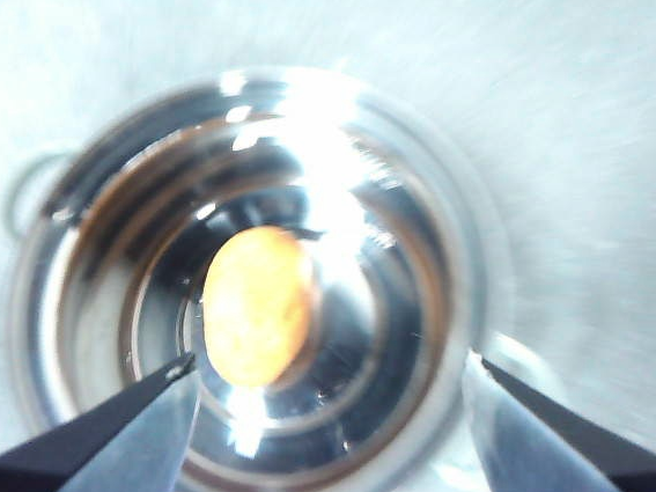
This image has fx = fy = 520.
The distance from the camera to the potato is 26.6 cm.
The potato has a width of 5.9 cm.
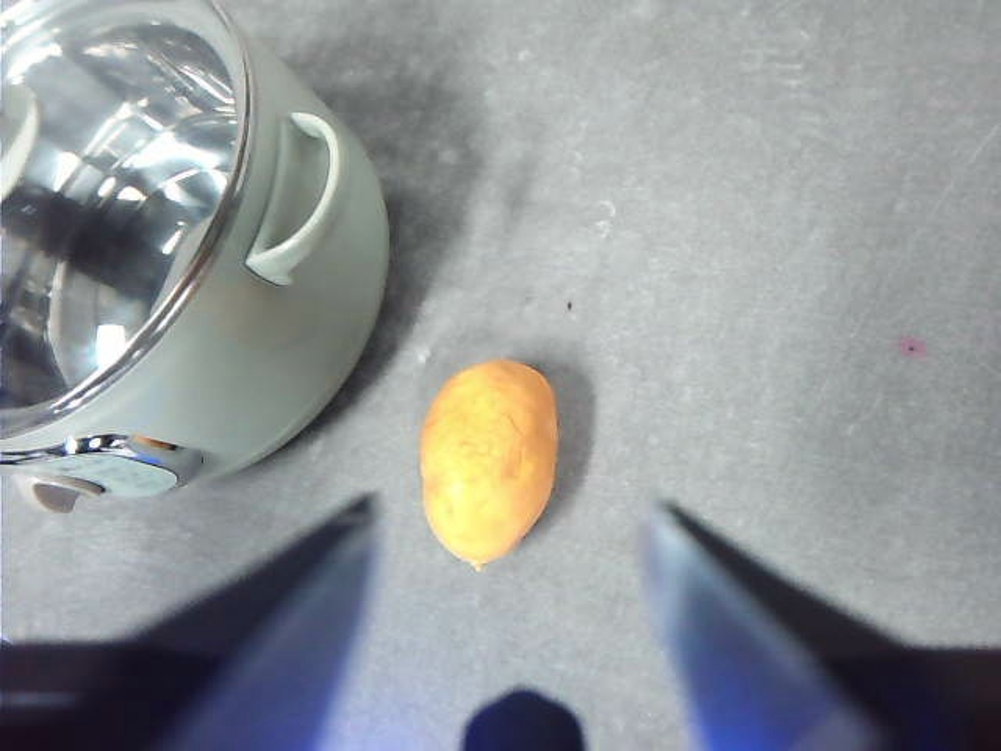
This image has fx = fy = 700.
The distance from the camera to the potato is 30.1 cm.
